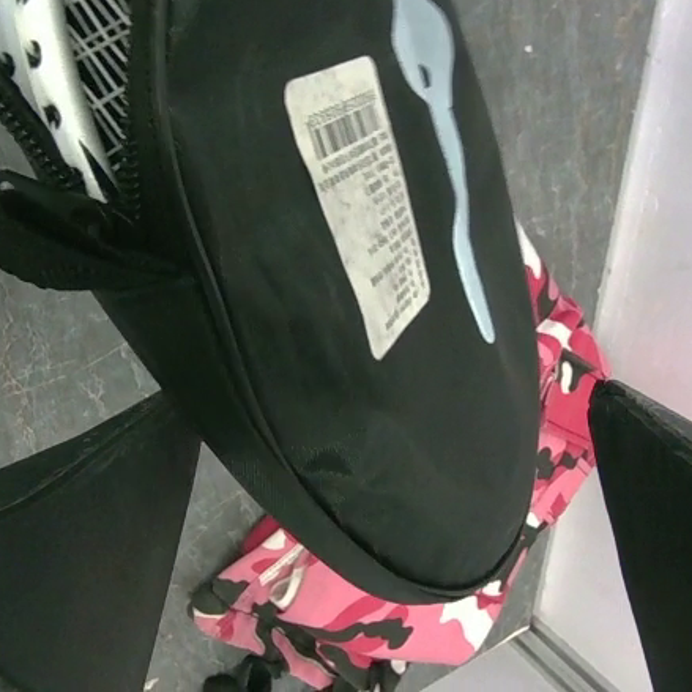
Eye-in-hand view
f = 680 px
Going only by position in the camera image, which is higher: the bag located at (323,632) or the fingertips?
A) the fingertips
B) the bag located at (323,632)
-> A
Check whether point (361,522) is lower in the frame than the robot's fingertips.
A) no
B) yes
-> B
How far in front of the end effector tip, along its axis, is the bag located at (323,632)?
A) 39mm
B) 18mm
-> A
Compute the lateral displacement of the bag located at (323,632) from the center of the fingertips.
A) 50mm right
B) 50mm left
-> B
